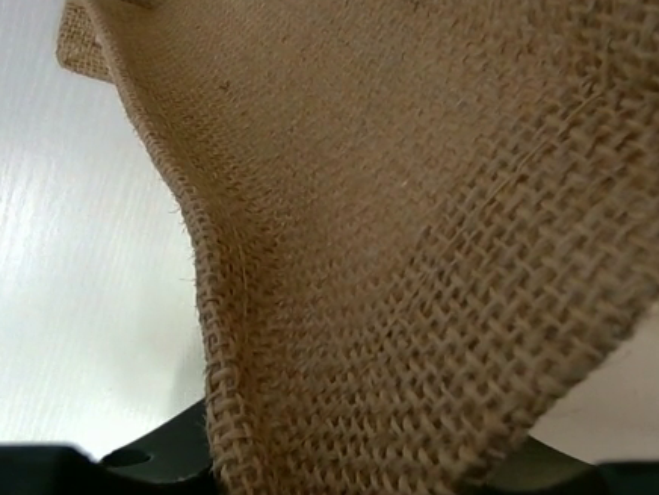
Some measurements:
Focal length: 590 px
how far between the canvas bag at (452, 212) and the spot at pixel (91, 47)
Roughly 0.209 m in a straight line.
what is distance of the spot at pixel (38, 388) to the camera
It's about 0.295 m away.
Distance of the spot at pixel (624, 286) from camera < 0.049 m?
no
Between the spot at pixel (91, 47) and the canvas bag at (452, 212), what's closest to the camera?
The canvas bag at (452, 212) is closer to the camera.
